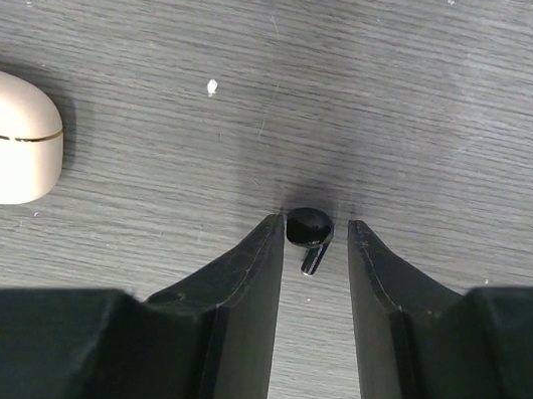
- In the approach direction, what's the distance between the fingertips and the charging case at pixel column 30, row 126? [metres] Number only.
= 0.009
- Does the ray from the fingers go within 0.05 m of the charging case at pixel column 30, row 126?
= No.
